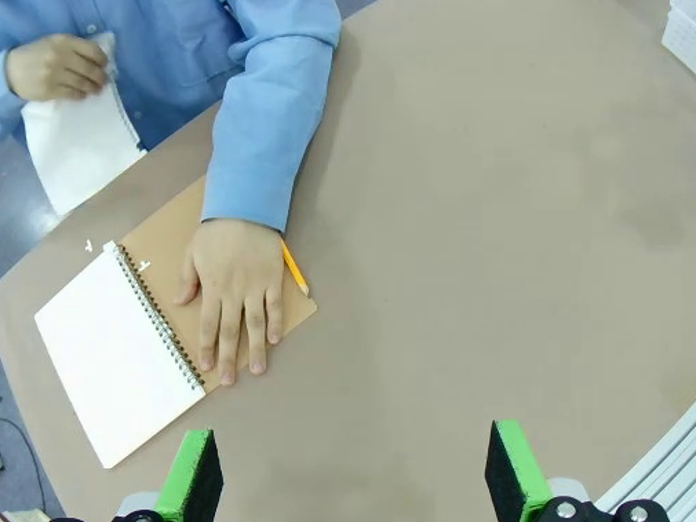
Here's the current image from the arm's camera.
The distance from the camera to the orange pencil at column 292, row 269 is 486 mm.
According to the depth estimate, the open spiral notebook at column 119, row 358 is 484 mm from the camera.
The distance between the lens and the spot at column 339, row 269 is 485 mm.
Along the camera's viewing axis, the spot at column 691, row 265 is 433 mm out.
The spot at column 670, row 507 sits 467 mm from the camera.
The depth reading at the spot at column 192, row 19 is 497 mm.
